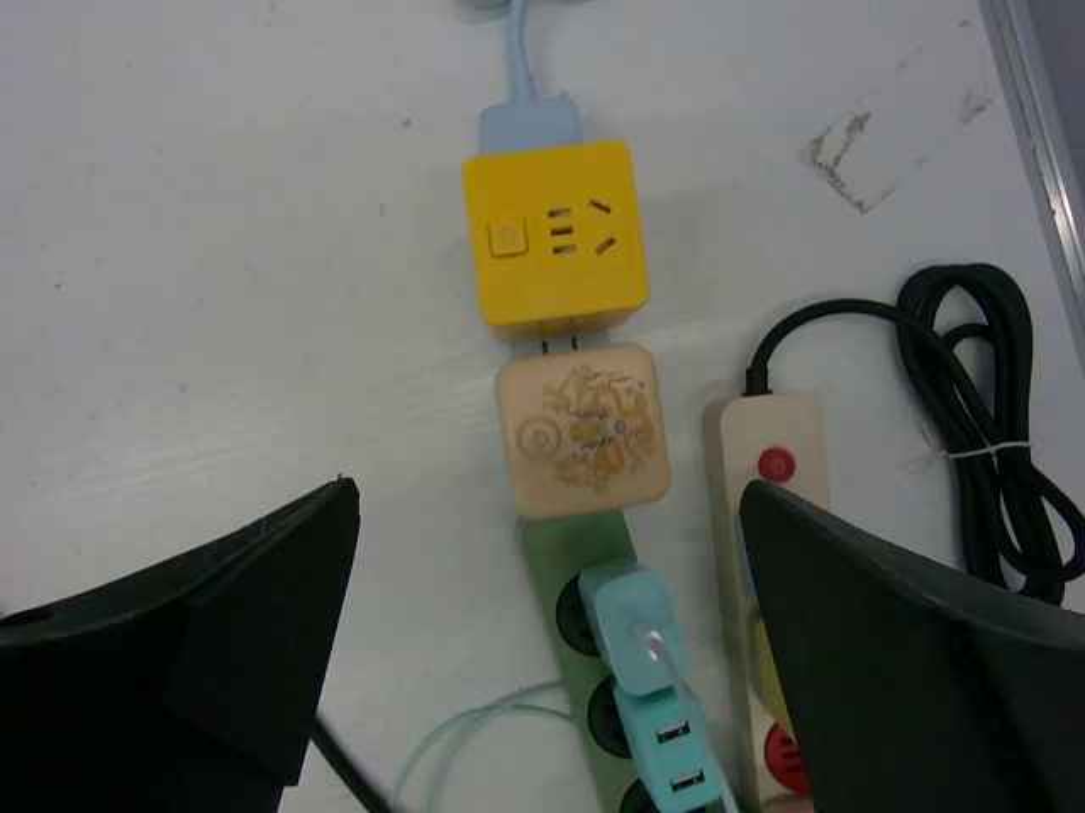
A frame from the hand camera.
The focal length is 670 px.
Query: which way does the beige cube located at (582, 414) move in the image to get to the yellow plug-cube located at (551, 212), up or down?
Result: Up.
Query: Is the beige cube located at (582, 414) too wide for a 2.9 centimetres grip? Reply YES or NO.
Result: YES.
